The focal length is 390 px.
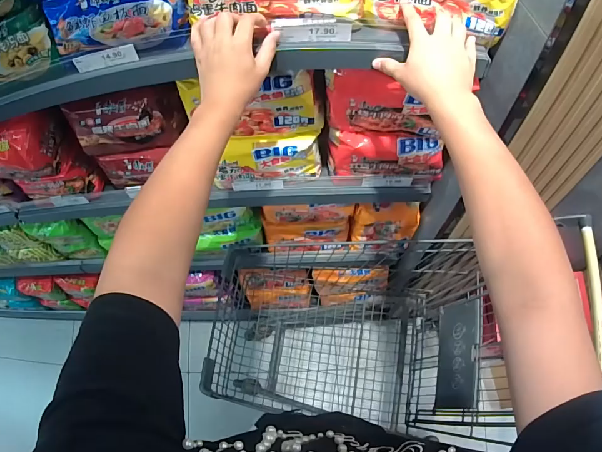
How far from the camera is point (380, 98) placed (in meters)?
0.562

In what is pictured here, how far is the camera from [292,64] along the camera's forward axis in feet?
1.718

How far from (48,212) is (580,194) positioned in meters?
1.274

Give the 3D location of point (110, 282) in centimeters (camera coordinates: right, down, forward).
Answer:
(-15.6, 4.4, 28.5)

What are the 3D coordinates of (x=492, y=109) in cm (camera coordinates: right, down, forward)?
(31.4, -19.9, 56.1)

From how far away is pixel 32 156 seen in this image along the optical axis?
576 mm

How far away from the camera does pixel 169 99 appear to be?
0.626 metres

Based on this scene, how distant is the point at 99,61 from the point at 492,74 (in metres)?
0.590

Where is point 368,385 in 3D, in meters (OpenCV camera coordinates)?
(0.198, 0.465, 1.050)

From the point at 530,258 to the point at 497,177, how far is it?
8.2 cm

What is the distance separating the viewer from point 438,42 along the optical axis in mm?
401

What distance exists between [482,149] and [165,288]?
31.4 centimetres

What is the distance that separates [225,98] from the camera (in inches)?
16.38

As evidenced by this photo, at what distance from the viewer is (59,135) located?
2.132 ft

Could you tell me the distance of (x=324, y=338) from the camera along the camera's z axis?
1.148 meters

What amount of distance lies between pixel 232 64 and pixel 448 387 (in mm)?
852

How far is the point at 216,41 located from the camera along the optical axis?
0.414 meters
